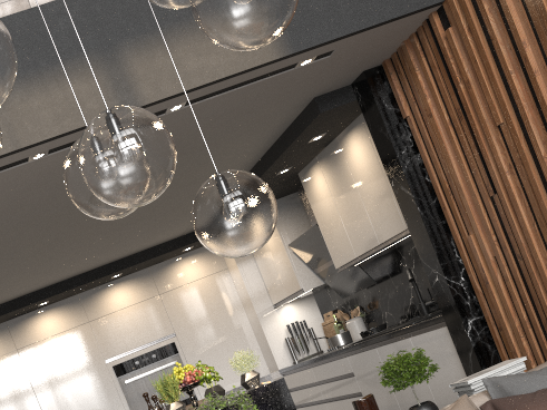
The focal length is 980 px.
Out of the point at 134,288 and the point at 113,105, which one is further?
the point at 134,288

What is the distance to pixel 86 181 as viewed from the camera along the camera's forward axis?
2362mm

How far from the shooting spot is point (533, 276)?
5334 mm

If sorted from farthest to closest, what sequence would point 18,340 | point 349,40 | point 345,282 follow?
point 18,340, point 345,282, point 349,40

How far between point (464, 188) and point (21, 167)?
2433 millimetres

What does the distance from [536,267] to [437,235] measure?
30.4 inches

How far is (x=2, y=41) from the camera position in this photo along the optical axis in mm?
2042

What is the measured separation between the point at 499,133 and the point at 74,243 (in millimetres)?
3350

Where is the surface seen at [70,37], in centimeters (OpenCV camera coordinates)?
(-96, -78, 480)

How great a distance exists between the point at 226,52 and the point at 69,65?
0.77 m

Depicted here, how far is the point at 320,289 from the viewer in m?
9.35

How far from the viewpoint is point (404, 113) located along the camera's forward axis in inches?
237

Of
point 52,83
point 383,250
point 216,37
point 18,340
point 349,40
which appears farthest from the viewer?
point 18,340

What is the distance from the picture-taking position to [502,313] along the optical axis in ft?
18.7

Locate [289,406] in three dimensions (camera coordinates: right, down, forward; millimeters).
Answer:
(114, 1283, 6271)

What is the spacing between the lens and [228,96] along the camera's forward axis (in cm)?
533

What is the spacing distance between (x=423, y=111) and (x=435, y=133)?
5.3 inches

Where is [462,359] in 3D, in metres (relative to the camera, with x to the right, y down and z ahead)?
(1.14, 0.93, 6.00)

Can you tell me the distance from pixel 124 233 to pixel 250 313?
214cm

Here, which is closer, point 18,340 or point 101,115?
point 101,115

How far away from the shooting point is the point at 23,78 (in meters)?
4.69

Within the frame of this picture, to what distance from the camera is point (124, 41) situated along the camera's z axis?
4869 millimetres

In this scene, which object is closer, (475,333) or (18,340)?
(475,333)
